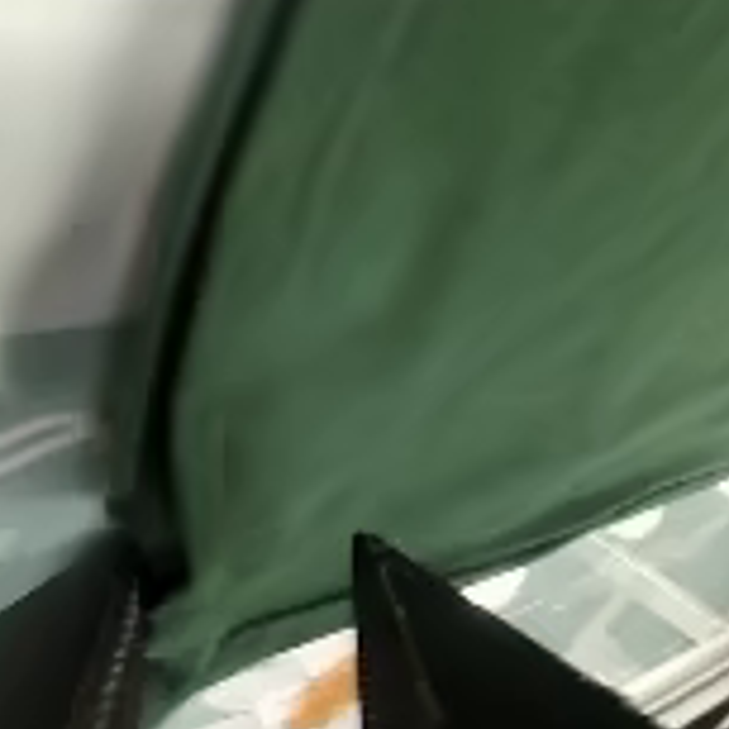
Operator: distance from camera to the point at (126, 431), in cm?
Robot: About 15.4 centimeters from the camera.
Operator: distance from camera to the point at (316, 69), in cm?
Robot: About 13.0 centimeters from the camera.
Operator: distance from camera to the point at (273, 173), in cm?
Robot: About 13.8 centimeters from the camera.
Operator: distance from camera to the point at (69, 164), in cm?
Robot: About 12.0 centimeters from the camera.
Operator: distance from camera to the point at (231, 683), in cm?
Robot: About 23.6 centimeters from the camera.
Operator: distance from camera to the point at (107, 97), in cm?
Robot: About 11.7 centimeters from the camera.
